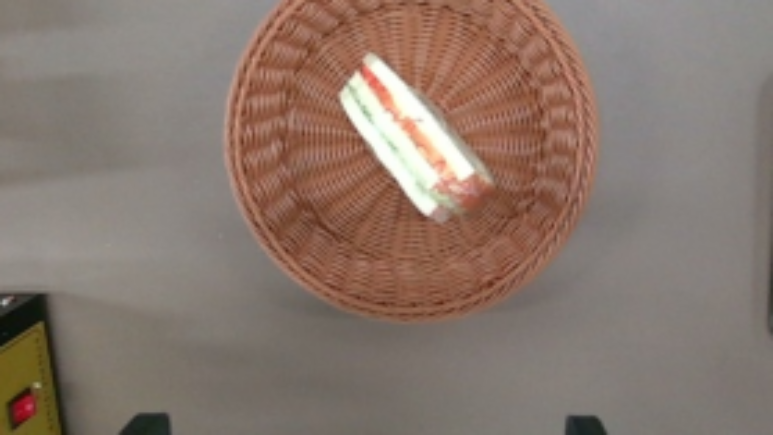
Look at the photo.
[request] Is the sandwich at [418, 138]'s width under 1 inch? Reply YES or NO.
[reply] NO.
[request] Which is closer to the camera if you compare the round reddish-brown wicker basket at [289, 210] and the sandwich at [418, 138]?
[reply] The sandwich.
